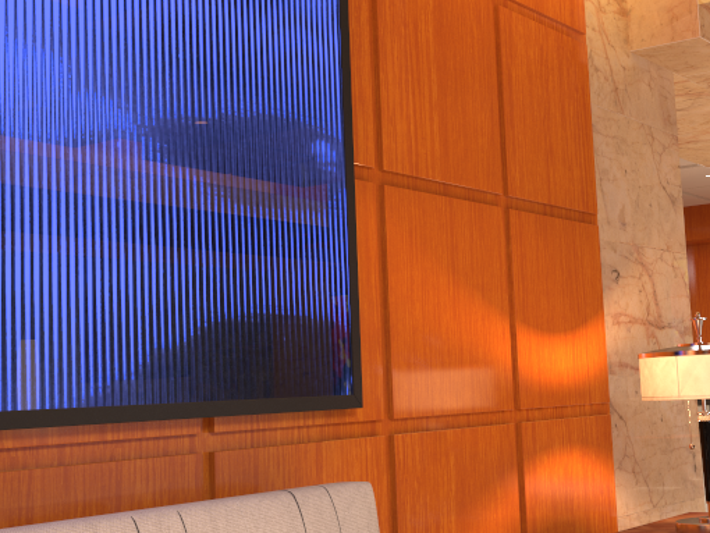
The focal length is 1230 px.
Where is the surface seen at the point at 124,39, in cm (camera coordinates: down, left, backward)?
(-56, 57, -309)

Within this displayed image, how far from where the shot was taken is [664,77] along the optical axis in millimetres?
6090

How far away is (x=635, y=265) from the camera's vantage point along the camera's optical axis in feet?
18.3

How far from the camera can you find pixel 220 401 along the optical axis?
10.6ft

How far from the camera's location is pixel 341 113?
12.4 feet

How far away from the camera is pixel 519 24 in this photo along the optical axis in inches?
190

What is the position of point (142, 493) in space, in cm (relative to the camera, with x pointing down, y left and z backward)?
(55, 51, -308)

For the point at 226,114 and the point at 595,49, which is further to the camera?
the point at 595,49

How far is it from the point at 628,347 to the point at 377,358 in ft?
6.35

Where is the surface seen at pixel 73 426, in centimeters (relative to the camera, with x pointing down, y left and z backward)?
(37, 65, -293)

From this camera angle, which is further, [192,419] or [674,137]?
[674,137]

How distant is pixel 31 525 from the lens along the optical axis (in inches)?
101

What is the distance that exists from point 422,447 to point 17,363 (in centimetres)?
163

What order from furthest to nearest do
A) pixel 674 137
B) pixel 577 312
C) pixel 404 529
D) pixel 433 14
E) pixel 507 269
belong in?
pixel 674 137, pixel 577 312, pixel 507 269, pixel 433 14, pixel 404 529

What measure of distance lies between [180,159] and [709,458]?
233 centimetres

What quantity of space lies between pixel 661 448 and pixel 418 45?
2.44 meters

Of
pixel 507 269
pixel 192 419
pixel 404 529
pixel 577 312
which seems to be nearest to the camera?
pixel 192 419

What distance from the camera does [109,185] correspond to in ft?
9.87

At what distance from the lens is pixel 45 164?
2.87m

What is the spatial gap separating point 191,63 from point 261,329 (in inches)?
28.9

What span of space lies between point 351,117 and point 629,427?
2316 mm

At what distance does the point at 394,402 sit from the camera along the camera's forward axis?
3931 millimetres
